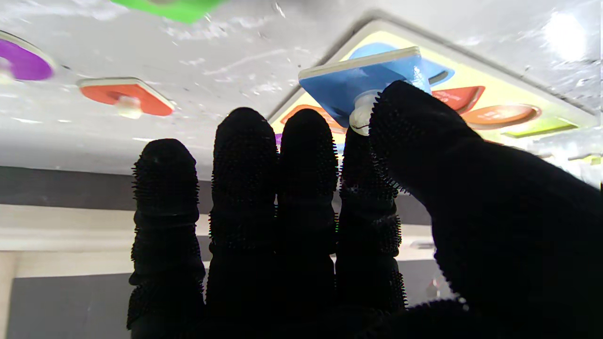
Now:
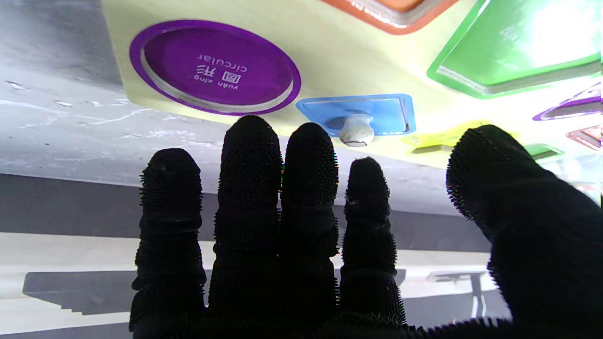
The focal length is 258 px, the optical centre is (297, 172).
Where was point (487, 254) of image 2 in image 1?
hidden
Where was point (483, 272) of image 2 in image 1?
hidden
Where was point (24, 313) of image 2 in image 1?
hidden
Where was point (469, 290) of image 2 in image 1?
hidden
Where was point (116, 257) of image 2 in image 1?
hidden
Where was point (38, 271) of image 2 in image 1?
hidden
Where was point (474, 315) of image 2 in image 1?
hidden
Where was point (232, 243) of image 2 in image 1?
on the gripper
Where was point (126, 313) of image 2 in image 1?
hidden
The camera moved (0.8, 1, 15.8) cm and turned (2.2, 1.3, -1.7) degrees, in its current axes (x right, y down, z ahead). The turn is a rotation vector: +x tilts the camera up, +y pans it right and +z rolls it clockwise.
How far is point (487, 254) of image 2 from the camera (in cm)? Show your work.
Match in image 1: hidden, so can't triangulate
Estimated depth ≈ 70.6 cm
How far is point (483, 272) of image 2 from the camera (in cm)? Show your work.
Match in image 1: hidden, so can't triangulate
Estimated depth ≈ 69.2 cm
